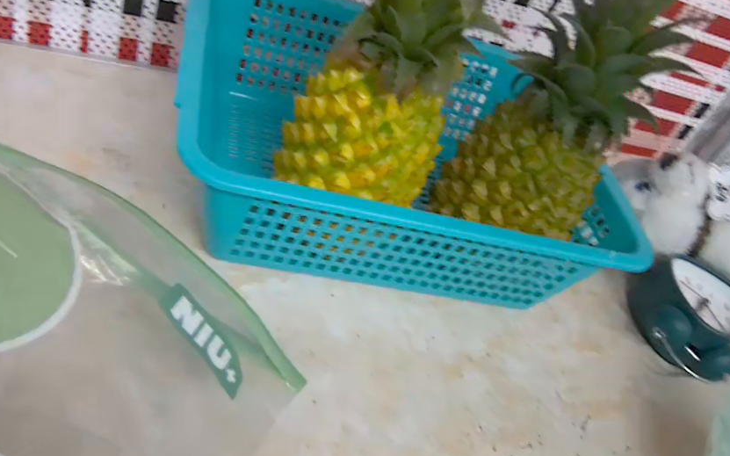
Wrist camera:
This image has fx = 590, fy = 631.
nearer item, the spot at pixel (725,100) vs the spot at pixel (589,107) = spot at pixel (589,107)
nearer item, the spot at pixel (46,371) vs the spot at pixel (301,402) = spot at pixel (46,371)
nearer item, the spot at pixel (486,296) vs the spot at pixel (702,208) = spot at pixel (486,296)
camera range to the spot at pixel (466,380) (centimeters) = 44.9
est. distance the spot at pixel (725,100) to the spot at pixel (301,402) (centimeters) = 73.2
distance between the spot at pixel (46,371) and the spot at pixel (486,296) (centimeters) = 34.0
